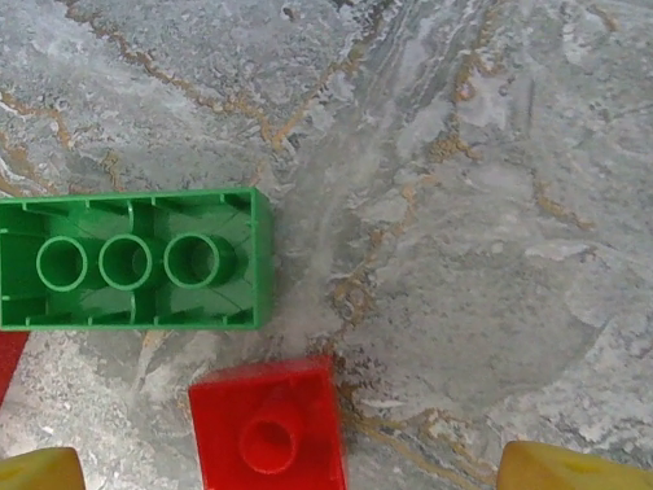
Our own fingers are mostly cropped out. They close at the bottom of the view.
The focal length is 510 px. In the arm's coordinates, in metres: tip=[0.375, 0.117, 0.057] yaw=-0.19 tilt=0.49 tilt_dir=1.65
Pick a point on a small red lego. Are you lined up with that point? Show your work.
Small red lego: pixel (267, 437)
Where the gripper would land: (304, 437)
Error right in the picture: about -0.008 m
Error up in the picture: about -0.001 m
Picture right, in the arm's axes = (cos(yaw), sin(yaw)) = (cos(-0.19), sin(-0.19)) = (0.982, -0.189)
Picture up, in the arm's axes = (-sin(yaw), cos(yaw)) = (0.189, 0.982)
Move = error right * picture right + error up * picture up = -0.008 * (0.982, -0.189) + (-0.001) * (0.189, 0.982) = (-0.008, 0.001) m
Goal = tip + move = (0.375, 0.117) + (-0.008, 0.001) = (0.367, 0.118) m
Distance to move = sqrt((-0.008)^2 + 0.001^2) = 0.008 m
Lined up (within 0.02 m)? 0.008 < 0.02, so yes
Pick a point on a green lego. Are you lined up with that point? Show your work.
Green lego: pixel (131, 261)
Where the gripper would land: (304, 437)
Error right in the picture: about -0.043 m
Error up in the picture: about 0.041 m
Picture right, in the arm's axes = (cos(yaw), sin(yaw)) = (cos(-0.19), sin(-0.19)) = (0.982, -0.189)
Picture up, in the arm's axes = (-sin(yaw), cos(yaw)) = (0.189, 0.982)
Move = error right * picture right + error up * picture up = -0.043 * (0.982, -0.189) + 0.041 * (0.189, 0.982) = (-0.034, 0.048) m
Goal = tip + move = (0.375, 0.117) + (-0.034, 0.048) = (0.341, 0.165) m
Distance to move = sqrt((-0.034)^2 + 0.048^2) = 0.059 m
Lined up (within 0.02 m)? 0.059 >= 0.02, so no
